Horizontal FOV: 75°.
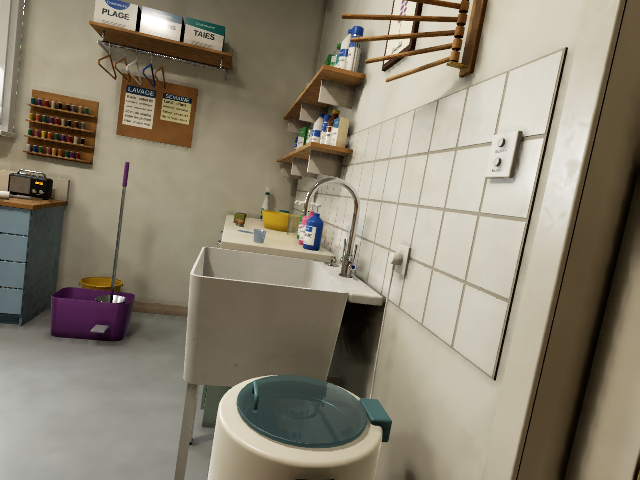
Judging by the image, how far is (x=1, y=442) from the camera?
161.8 centimetres

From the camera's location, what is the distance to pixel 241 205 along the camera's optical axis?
133.10 inches

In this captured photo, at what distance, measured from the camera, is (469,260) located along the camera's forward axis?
2.942ft

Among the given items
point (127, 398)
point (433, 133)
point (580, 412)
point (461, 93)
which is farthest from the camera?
point (127, 398)

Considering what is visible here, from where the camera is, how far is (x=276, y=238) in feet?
7.413

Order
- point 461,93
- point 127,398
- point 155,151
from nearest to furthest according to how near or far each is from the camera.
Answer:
point 461,93 → point 127,398 → point 155,151

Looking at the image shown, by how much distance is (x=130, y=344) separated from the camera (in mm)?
2696

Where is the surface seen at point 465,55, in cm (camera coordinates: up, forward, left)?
(45.1, 101.6, -35.6)

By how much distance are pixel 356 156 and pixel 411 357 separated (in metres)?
1.021

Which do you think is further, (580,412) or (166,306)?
(166,306)

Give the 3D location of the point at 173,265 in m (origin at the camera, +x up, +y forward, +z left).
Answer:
(-0.205, 3.336, 1.176)

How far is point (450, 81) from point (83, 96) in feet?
9.565

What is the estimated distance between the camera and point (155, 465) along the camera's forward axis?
64.25 inches

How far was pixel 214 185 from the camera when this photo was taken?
331.7 cm

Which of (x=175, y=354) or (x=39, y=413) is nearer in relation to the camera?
(x=39, y=413)

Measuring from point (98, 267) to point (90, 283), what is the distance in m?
0.146

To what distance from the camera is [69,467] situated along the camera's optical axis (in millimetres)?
1547

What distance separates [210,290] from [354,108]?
123.5cm

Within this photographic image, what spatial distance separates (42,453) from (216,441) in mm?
1191

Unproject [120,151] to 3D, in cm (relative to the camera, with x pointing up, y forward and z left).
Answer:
(67.0, 314.6, 151.0)

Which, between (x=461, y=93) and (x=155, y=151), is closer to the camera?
(x=461, y=93)

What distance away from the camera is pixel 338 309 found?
51.20 inches

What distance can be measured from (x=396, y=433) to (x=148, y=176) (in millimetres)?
2778
